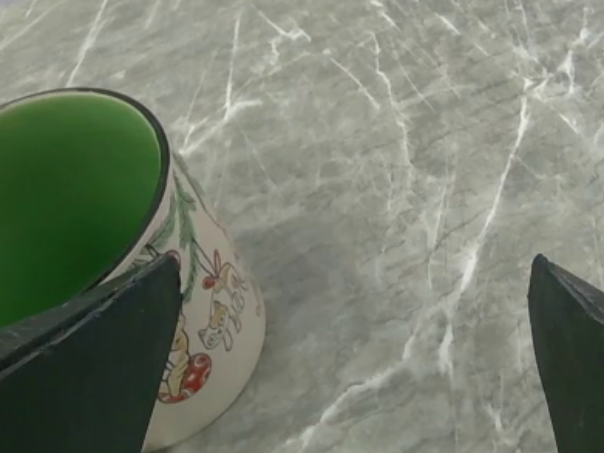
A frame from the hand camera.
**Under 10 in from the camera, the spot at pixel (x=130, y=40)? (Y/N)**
N

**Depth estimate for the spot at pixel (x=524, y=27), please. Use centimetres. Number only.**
35.3

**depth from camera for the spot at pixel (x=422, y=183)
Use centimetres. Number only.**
30.4

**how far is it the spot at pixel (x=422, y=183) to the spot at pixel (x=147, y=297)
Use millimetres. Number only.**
197

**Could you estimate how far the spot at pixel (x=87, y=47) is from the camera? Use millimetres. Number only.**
441

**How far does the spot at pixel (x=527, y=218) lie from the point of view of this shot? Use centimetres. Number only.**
27.8

